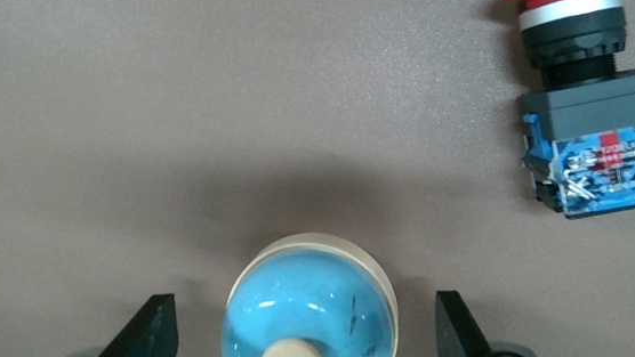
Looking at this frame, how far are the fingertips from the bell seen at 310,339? approx. 30 mm
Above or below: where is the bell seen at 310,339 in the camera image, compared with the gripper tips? below
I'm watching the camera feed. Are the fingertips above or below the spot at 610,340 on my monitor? above
